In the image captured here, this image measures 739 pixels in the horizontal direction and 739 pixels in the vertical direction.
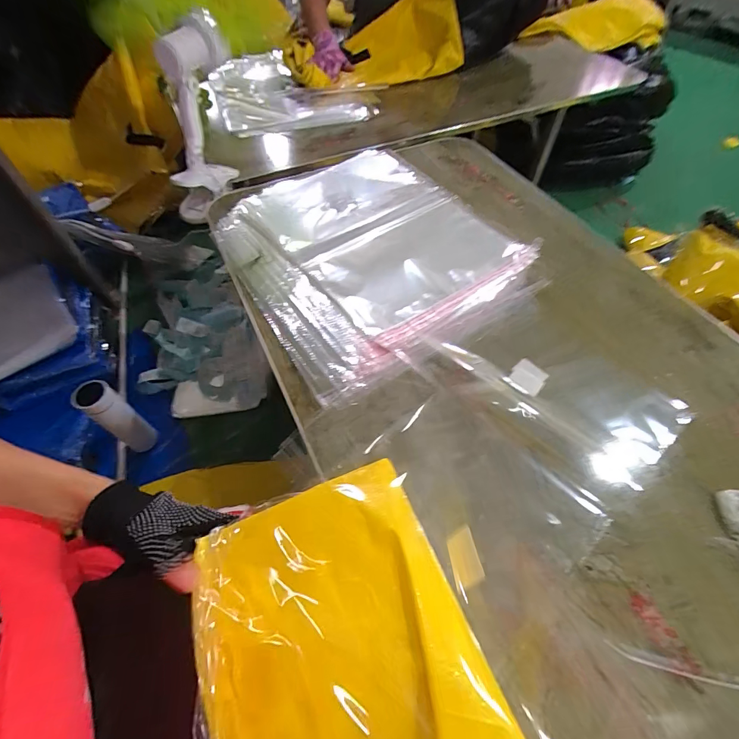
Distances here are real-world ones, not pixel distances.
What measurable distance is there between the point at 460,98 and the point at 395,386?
96.2cm

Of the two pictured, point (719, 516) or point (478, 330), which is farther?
point (478, 330)

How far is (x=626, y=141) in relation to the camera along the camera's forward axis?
1.467 metres

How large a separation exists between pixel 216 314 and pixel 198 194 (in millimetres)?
420

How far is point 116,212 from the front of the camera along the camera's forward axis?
52.83 inches

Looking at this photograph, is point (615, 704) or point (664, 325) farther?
point (664, 325)

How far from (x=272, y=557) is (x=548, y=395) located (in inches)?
14.48

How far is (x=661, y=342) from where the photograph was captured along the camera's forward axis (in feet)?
1.744

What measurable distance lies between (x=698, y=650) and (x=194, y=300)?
125.2cm

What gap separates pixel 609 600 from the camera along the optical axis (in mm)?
355

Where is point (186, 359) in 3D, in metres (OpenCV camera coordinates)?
(-0.504, -0.029, 1.056)

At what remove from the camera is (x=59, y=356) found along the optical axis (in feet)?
2.956

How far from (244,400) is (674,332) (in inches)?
35.00

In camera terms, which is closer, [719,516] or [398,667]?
[398,667]

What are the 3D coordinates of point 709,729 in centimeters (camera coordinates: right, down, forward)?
(27.0, 28.6, 30.5)

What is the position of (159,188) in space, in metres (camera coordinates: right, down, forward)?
(-0.696, -0.598, 1.269)

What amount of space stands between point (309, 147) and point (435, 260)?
1.604 feet

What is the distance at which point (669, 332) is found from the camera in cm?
53.9

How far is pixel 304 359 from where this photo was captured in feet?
1.691

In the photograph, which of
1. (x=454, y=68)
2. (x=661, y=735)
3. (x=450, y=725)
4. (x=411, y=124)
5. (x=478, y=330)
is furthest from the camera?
(x=454, y=68)

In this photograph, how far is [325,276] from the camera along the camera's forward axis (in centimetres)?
58.4

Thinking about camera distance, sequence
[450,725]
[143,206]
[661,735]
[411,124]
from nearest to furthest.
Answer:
[450,725] < [661,735] < [411,124] < [143,206]

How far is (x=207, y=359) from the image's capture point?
1047 millimetres
